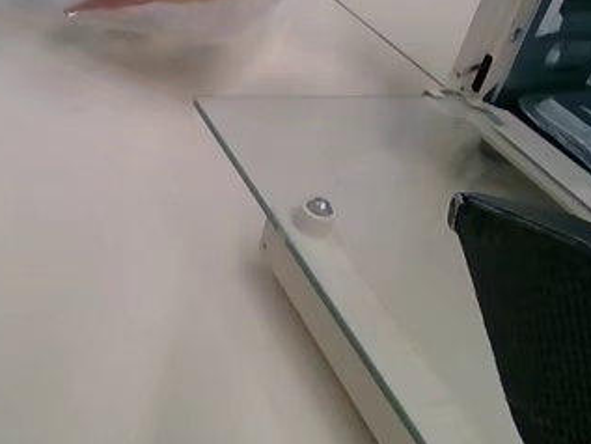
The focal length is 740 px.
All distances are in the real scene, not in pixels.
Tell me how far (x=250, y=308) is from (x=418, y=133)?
0.172 meters

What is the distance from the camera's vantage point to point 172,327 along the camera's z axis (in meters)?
0.242

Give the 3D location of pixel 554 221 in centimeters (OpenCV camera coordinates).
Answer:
(2.9, 0.0, 8.9)

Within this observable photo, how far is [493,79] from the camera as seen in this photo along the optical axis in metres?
0.357

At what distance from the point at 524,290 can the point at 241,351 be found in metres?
0.161

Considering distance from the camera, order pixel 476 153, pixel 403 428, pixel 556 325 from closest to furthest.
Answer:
1. pixel 556 325
2. pixel 403 428
3. pixel 476 153

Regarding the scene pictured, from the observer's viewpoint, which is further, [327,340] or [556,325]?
[327,340]

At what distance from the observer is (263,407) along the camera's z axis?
0.744ft

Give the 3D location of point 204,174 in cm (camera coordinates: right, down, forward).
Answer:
(-3.9, -2.0, 31.4)

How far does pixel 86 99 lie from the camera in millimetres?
338

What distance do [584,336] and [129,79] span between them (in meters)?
0.315

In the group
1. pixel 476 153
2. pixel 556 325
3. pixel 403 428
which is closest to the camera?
pixel 556 325

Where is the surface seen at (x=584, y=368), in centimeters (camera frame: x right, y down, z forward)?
(2.8, 1.4, 8.0)

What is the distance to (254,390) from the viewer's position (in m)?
0.231

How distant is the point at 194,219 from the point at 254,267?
0.033 metres

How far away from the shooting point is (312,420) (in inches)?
8.97

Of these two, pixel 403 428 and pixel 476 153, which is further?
pixel 476 153

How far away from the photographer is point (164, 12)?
0.341 m

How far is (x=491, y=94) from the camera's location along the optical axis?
1.181 ft

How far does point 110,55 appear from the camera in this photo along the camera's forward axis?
0.377 m

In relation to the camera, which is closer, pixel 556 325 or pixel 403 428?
pixel 556 325

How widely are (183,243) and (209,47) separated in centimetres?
17.3

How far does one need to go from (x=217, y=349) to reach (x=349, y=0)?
1.161ft
